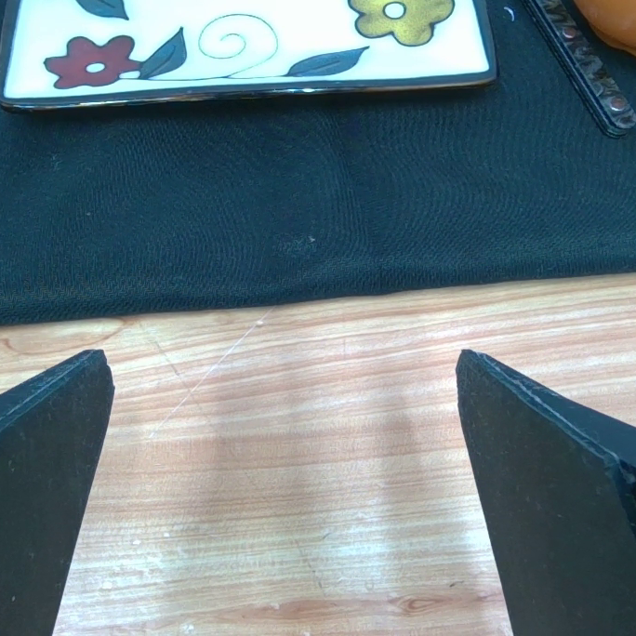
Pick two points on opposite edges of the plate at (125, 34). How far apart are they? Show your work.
Real size ≈ 21.2 cm
Edges: (3, 38), (491, 38)
Apparent size = 491 - 3 = 488 px
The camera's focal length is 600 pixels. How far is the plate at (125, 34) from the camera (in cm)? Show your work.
Distance = focal length * real size / apparent size = 600 * 21.2 / 488 = 26.1 cm
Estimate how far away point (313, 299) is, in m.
0.231
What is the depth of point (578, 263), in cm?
22.7
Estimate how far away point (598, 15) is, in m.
0.258
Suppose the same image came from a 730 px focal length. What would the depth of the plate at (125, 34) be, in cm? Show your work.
Distance = focal length * real size / apparent size = 730 * 21.2 / 488 = 31.7 cm
